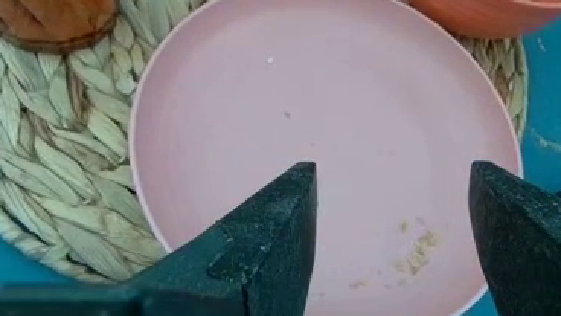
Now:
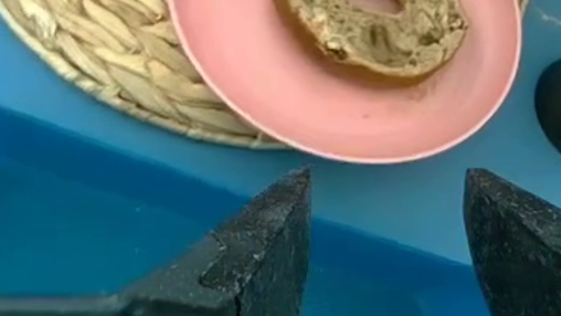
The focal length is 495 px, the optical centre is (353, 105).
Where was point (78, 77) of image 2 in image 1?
[20, 236]
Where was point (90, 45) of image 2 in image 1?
[38, 196]
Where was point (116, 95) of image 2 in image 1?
[64, 257]
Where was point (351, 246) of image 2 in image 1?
out of view
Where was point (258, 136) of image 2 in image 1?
hidden
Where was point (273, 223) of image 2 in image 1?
on the gripper
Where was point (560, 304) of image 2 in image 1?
on the gripper
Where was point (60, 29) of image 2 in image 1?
[4, 178]
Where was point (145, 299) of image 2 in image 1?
on the gripper
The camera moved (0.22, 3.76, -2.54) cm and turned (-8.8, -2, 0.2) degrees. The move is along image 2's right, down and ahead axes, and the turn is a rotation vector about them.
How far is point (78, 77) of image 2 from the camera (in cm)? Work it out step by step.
Same point in image 1: (20, 236)
Lens distortion: small
With the camera's turn undone = (20, 236) rotated by (8.8, 2, -0.2) degrees = (54, 156)
Disparity in y = 156 − 77 = 79 px
Pixels from centre = 156 − 105 = 51 px
Depth = (focal length × move down − pixels from centre × move ahead) ÷ disparity = (495 × 3.76 − 51 × (-2.54)) ÷ 79 = (1861.2 − (-129.54)) ÷ 79 = 1990.74 ÷ 79 = 25.2 cm
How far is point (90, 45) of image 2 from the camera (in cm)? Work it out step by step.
Same point in image 1: (38, 196)
Lens distortion: small
With the camera's turn undone = (38, 196) rotated by (8.8, 2, -0.2) degrees = (67, 119)
Disparity in y = 119 − 45 = 74 px
Pixels from centre = 119 − 105 = 14 px
Depth = (focal length × move down − pixels from centre × move ahead) ÷ disparity = (495 × 3.76 − 14 × (-2.54)) ÷ 74 = (1861.2 − (-35.56)) ÷ 74 = 1896.76 ÷ 74 = 25.6 cm
